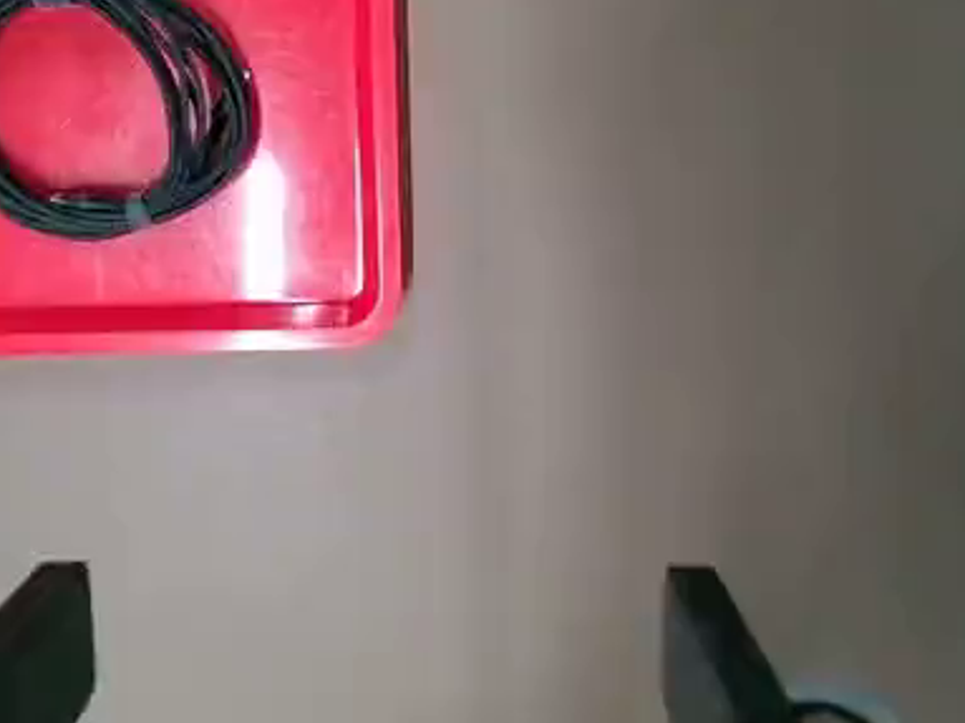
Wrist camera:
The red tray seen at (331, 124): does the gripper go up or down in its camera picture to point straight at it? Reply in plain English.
Camera frame says up.
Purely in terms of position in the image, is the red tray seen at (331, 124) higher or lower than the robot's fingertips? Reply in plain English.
The red tray seen at (331, 124) is higher in the image.
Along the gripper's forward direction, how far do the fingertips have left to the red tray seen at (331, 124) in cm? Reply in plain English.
The red tray seen at (331, 124): 43.6cm.
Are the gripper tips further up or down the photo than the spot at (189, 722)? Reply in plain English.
In the photo, the gripper tips appear further up.
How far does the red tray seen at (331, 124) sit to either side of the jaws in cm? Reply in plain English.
Looks like 6.2cm to the left.
